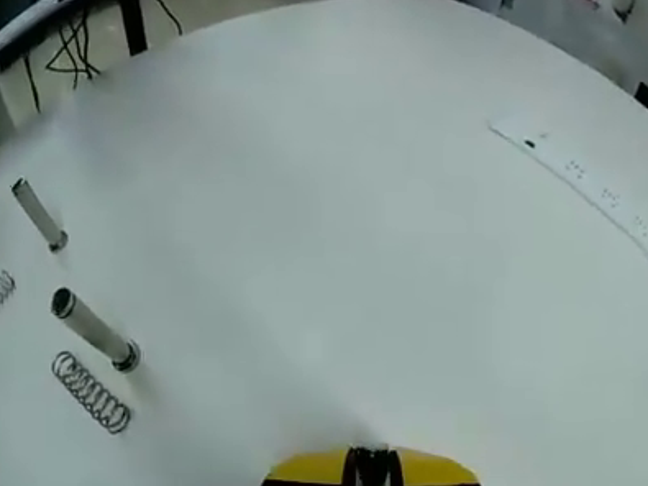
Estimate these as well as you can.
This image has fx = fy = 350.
Operator: Am I right that point (x=601, y=92) is closer to the camera than point (x=346, y=398), or not?
(A) Yes
(B) No
Robot: B
Operator: How much distance separates the camera from point (x=450, y=50)?
(A) 5 inches
(B) 17 inches
(C) 9 inches
(D) 3 inches
Robot: B
Operator: Give me the depth of point (x=451, y=119).
(A) 11 inches
(B) 22 inches
Robot: A
Operator: farther from camera: point (x=125, y=73) or point (x=481, y=434)?
(A) point (x=125, y=73)
(B) point (x=481, y=434)
Robot: A
Operator: Tell me how far into the scene point (x=427, y=235) sits, measured from the camera.
(A) 2 inches
(B) 4 inches
(C) 8 inches
(D) 1 inch
Robot: C
